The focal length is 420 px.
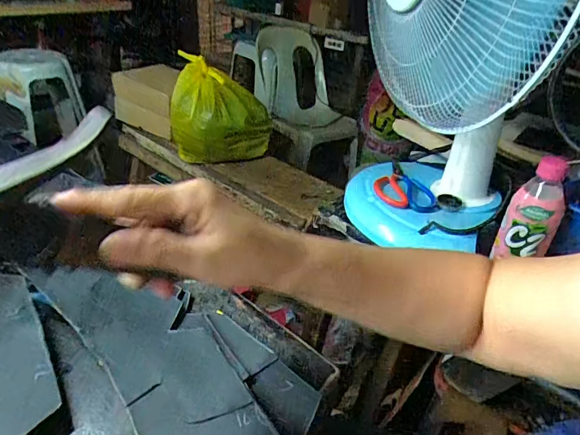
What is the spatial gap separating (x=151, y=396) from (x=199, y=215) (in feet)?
0.55

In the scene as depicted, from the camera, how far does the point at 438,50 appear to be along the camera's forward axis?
0.49 m

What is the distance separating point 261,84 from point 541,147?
157.6 centimetres

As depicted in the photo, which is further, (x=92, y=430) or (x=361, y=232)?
(x=361, y=232)

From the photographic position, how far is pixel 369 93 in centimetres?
180.0

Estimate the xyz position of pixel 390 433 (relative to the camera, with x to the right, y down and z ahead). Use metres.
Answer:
(0.230, 0.495, 0.959)

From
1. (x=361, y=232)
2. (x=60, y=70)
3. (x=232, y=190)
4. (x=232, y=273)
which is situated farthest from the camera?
(x=60, y=70)

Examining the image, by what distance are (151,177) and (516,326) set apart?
1402mm

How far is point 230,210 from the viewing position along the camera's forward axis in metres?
0.25

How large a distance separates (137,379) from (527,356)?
0.29 m

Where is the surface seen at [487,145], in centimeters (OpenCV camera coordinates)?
(29.7, -10.8, 63.0)

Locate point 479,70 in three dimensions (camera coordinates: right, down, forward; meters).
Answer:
(0.196, -0.152, 0.433)

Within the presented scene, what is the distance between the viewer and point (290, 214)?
106.1 centimetres

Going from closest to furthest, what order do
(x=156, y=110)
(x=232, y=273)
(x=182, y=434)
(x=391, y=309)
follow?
(x=232, y=273) → (x=182, y=434) → (x=391, y=309) → (x=156, y=110)

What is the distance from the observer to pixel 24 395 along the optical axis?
304 millimetres

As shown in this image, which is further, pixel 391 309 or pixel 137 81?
pixel 137 81

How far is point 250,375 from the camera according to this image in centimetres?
33.9

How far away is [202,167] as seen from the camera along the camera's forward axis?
1.23 meters

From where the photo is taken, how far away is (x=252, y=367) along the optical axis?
0.34 meters

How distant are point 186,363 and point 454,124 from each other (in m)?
0.43

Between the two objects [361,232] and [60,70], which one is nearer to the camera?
[361,232]

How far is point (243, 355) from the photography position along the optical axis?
35.6cm
